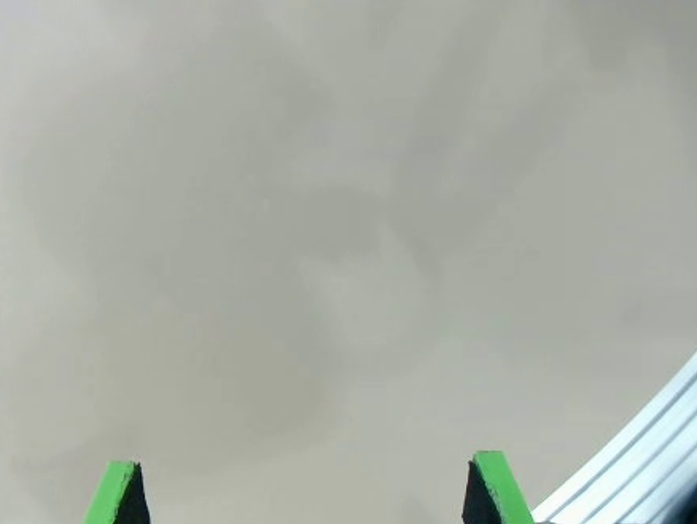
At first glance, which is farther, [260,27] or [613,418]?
[613,418]

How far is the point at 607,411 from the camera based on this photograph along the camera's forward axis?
12.16 inches

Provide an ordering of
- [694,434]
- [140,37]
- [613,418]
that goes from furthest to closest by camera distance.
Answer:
1. [694,434]
2. [613,418]
3. [140,37]

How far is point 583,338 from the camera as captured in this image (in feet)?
1.001

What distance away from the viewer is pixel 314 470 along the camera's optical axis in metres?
0.304

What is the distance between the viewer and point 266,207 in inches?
11.56

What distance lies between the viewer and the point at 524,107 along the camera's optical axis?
0.969 ft

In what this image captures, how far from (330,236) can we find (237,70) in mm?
100

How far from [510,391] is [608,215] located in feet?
0.368

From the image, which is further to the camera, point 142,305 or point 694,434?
point 694,434

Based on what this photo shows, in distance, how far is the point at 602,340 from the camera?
1.003ft

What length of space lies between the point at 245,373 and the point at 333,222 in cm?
9.2

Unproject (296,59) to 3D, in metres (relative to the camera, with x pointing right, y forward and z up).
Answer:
(-0.026, 0.289, 0.106)

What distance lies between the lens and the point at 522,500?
11.3 centimetres

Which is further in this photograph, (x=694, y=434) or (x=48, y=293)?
(x=694, y=434)

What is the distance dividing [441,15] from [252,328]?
0.643 feet

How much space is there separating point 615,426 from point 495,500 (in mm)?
238

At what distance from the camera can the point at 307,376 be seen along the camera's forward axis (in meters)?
0.301

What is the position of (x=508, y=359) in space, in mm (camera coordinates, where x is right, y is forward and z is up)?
(88, 304, -52)

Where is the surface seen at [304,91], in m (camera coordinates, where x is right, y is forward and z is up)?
(-0.022, 0.290, 0.088)

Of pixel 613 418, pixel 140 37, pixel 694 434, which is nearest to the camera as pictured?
pixel 140 37

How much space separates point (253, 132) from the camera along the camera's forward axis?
291mm

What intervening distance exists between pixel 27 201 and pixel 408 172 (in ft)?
0.686
